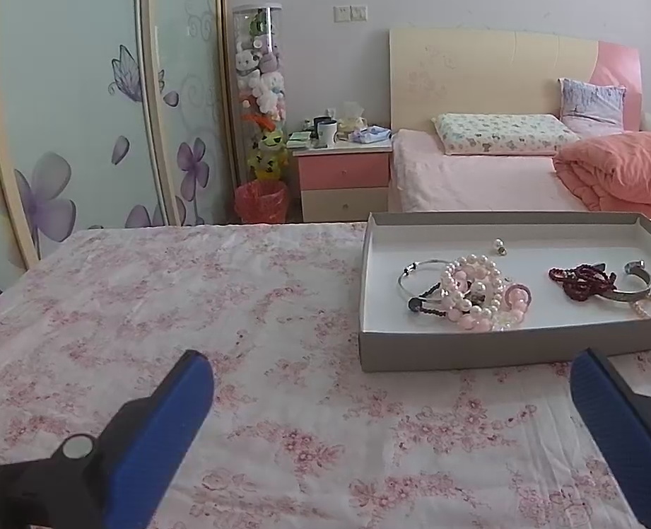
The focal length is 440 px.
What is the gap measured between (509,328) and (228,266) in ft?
0.94

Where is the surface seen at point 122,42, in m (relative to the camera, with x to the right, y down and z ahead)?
(-0.722, -0.726, 1.224)

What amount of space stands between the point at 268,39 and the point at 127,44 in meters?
0.87

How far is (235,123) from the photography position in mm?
2347

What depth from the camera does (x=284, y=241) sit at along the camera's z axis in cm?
50.3

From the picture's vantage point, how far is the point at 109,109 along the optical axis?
1.22m

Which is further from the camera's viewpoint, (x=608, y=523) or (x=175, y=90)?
(x=175, y=90)

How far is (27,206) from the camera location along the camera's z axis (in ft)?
2.87

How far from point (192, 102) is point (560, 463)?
6.459 ft

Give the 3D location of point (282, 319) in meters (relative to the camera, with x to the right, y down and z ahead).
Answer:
(-0.037, 0.046, 0.365)

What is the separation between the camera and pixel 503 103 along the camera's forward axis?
2065mm

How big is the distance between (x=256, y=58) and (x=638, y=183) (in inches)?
69.75

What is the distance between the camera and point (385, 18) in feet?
6.58

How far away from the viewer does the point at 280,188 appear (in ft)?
7.07

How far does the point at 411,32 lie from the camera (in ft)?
6.48

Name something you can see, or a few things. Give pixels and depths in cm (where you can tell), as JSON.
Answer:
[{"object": "shallow grey tray", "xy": [536, 352], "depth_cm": 27.3}, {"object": "thin silver bangle", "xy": [420, 271]}]

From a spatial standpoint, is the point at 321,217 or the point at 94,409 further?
the point at 321,217

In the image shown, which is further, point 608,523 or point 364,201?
point 364,201
